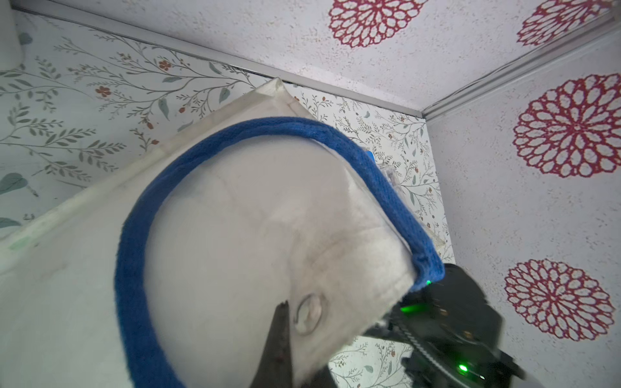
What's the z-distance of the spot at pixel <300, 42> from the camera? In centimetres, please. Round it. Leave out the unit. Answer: 42
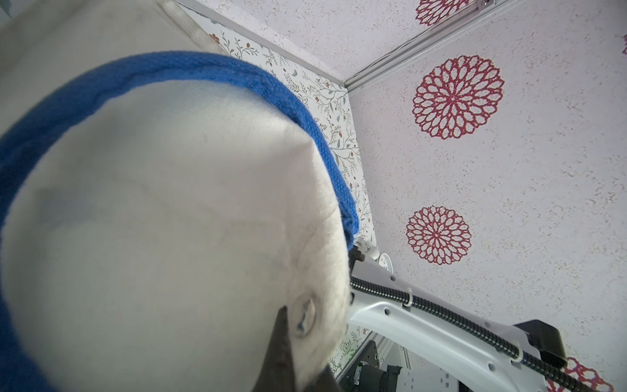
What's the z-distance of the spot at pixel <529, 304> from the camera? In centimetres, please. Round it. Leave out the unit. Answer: 54
